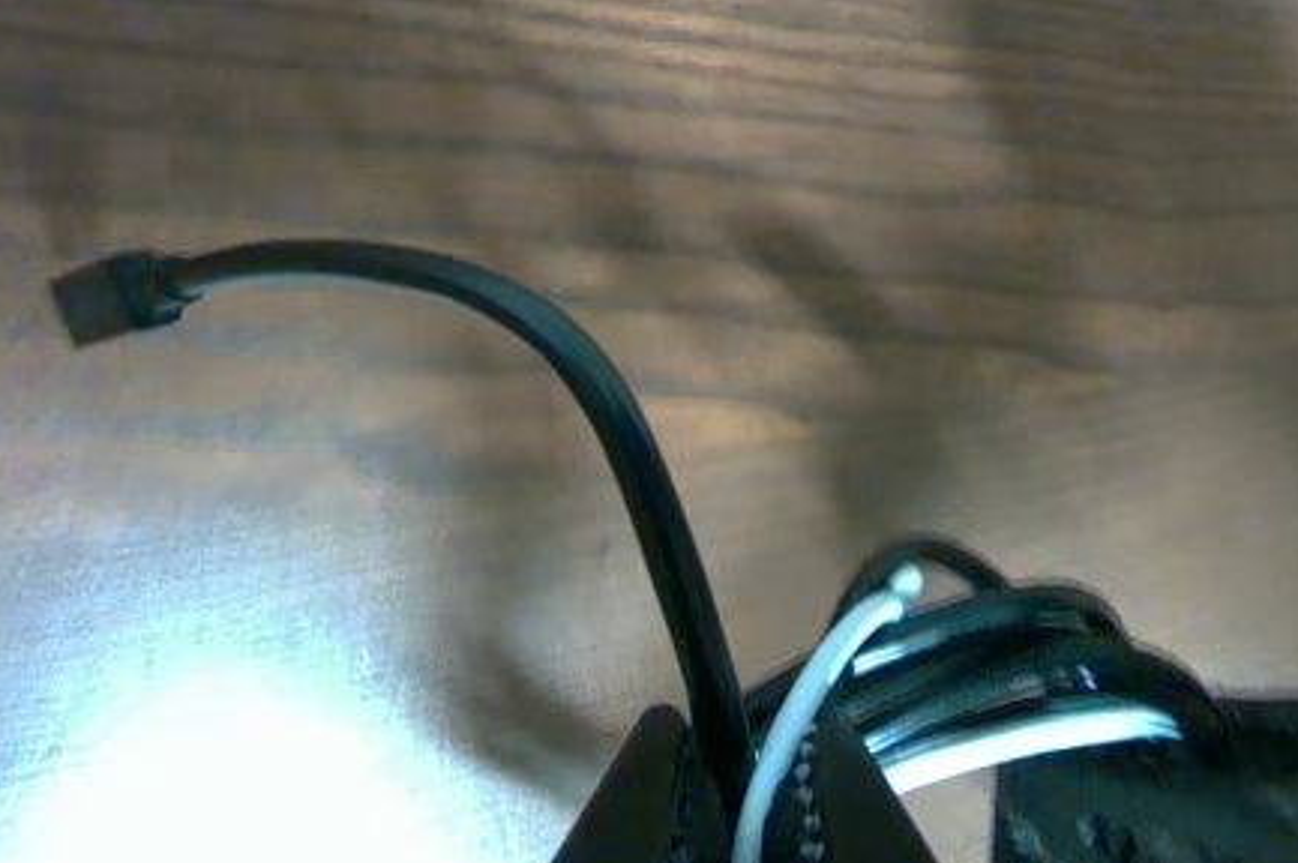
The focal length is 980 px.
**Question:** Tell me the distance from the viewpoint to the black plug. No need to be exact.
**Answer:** 6 in

